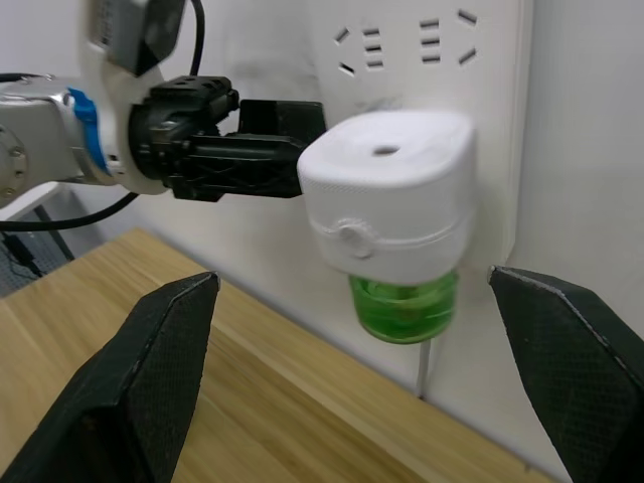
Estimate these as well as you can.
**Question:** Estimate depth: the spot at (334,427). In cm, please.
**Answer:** Looks like 34.8 centimetres.

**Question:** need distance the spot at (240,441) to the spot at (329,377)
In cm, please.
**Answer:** The distance is about 9.9 centimetres.

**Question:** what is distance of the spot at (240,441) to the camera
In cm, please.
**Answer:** Close to 34.9 centimetres.

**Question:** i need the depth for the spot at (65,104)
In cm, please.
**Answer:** 19.5 centimetres, roughly.

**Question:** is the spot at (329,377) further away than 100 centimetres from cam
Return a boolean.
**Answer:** False

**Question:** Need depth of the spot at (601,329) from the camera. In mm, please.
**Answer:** Looks like 66 millimetres.

